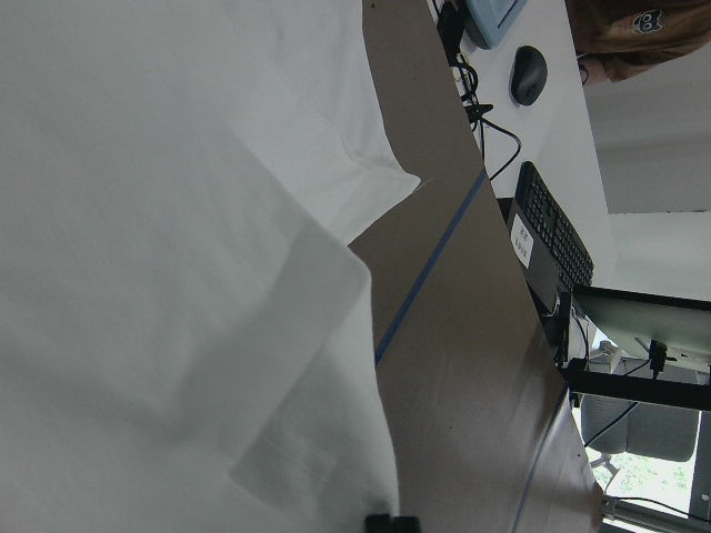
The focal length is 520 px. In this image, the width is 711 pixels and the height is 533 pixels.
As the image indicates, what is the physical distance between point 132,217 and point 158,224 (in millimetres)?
13

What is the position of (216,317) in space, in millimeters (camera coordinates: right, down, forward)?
(-75, 25, 276)

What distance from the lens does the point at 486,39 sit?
732 mm

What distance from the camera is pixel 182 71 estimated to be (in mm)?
280

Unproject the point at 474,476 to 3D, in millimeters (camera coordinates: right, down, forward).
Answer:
(133, 233, 580)

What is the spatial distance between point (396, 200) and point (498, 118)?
50.7 cm

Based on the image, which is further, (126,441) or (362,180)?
(362,180)

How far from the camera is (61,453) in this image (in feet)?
0.760

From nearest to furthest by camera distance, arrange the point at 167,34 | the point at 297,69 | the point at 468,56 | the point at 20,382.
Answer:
the point at 20,382, the point at 167,34, the point at 297,69, the point at 468,56

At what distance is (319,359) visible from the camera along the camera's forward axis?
22.9cm

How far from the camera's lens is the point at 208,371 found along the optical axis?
26.6 cm

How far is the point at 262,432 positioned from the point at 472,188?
15.93 inches

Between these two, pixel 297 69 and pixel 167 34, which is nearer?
pixel 167 34

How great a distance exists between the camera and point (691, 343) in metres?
0.768

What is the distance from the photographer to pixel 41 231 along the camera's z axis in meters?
0.226

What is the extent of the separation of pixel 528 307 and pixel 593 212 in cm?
70.2

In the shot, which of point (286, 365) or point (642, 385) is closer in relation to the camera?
point (286, 365)

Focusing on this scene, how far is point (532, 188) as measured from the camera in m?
0.909

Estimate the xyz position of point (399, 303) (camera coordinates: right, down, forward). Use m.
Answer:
(0.038, 0.030, 0.454)

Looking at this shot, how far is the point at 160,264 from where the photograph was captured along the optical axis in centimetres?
26.4

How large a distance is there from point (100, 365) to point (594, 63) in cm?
140.7

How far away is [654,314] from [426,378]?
401 millimetres

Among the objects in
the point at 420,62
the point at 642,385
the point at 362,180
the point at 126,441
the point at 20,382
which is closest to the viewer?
the point at 20,382
